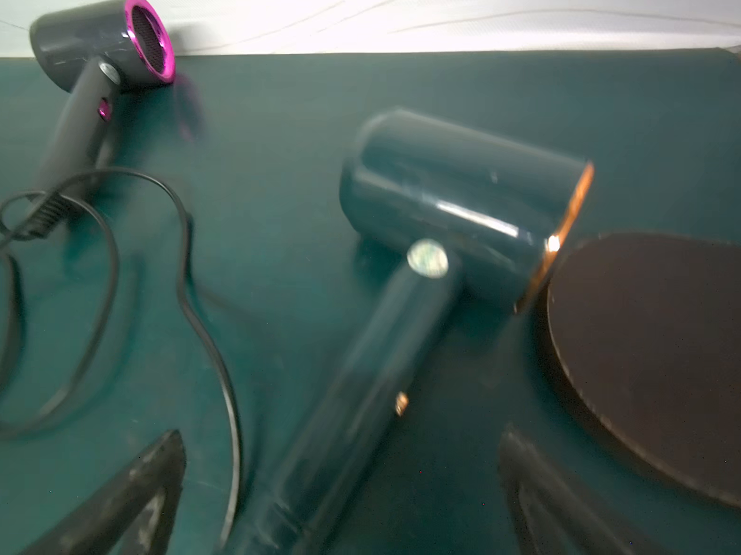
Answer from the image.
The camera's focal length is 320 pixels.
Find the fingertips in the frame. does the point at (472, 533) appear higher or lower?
lower
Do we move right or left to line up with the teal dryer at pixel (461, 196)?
right
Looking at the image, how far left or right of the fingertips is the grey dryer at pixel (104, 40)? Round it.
25 centimeters to the left
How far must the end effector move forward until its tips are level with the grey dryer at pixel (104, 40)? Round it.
33 centimeters
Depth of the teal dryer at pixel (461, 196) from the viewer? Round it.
15 centimeters
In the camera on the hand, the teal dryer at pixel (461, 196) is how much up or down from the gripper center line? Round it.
5 centimeters up
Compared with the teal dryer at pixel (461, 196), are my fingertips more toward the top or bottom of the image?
bottom
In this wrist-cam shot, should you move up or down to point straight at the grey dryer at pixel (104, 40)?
up
